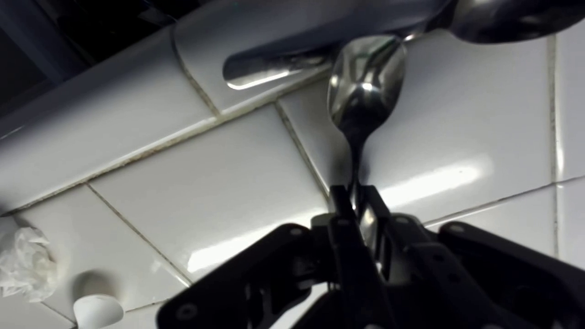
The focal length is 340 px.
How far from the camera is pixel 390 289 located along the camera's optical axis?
0.093m

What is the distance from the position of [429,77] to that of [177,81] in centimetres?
10.8

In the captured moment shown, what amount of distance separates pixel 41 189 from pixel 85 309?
0.336 ft

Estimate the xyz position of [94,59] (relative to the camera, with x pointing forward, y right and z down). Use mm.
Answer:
(283, -169, -91)

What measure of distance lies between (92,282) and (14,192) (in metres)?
0.082

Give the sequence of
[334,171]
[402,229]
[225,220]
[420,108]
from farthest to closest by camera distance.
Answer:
[225,220] → [334,171] → [420,108] → [402,229]

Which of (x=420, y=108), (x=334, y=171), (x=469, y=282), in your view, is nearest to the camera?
(x=469, y=282)

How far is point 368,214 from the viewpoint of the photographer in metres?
0.150

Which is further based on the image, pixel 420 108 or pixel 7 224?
pixel 7 224

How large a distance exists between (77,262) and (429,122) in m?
0.228

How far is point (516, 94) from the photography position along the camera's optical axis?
14.9 centimetres

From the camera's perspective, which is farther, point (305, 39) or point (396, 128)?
point (396, 128)

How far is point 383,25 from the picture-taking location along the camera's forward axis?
12.9 cm

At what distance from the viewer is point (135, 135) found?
0.159 metres

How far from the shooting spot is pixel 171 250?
0.691 feet

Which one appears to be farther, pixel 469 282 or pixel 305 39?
pixel 305 39

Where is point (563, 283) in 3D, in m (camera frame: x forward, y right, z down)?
(0.093, 0.074, 0.032)

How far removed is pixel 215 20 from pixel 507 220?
19.0 cm

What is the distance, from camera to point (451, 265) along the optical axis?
0.309 feet

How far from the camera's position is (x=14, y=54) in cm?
24.9

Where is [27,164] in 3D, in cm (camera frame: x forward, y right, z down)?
(16.9, -13.4, -0.1)

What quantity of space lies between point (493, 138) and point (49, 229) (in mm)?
250

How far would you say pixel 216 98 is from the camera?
14.7 centimetres
